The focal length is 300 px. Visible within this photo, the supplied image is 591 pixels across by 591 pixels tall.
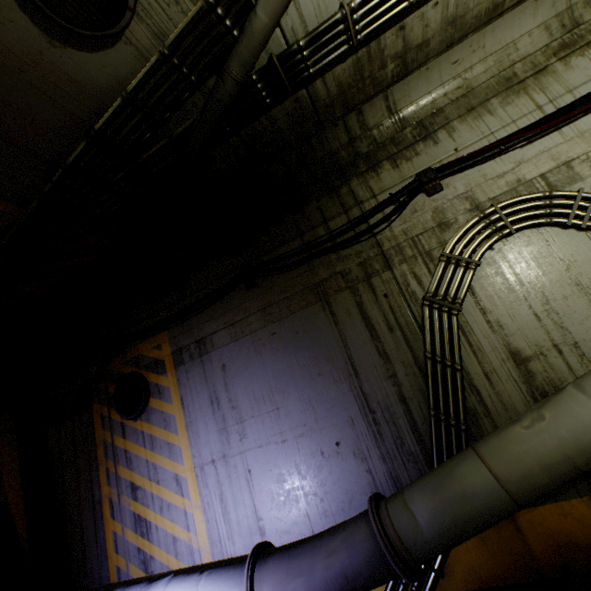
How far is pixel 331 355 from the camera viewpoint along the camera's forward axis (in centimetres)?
411

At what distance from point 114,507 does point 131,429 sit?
1259mm

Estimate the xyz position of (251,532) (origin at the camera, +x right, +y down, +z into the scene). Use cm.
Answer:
(-60, 326, 406)

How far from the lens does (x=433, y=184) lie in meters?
3.98

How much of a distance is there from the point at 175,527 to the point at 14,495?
4.24 metres

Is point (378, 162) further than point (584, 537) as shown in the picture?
Yes

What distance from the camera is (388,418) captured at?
145 inches

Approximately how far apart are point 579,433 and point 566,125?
3.55 m

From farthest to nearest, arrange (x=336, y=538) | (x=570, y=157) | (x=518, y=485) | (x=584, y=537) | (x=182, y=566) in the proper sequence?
(x=182, y=566), (x=570, y=157), (x=584, y=537), (x=336, y=538), (x=518, y=485)

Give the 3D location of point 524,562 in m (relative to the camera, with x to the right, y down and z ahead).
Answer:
(2.30, 2.68, 2.97)

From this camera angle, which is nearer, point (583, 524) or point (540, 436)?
point (540, 436)

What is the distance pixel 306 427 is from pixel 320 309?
1.63m

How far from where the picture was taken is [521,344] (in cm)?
332

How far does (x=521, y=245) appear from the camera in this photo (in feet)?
11.5

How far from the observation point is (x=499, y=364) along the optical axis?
337cm

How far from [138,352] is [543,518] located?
6.11 metres

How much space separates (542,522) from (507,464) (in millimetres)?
1539

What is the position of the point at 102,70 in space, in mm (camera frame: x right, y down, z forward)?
(-1877, -2182, 2867)

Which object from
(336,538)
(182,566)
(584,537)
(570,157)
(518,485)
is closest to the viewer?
(518,485)

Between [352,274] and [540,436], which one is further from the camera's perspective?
[352,274]

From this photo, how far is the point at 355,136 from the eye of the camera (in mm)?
4512

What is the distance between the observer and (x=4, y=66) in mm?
2613

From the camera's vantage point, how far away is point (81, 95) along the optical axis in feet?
9.84
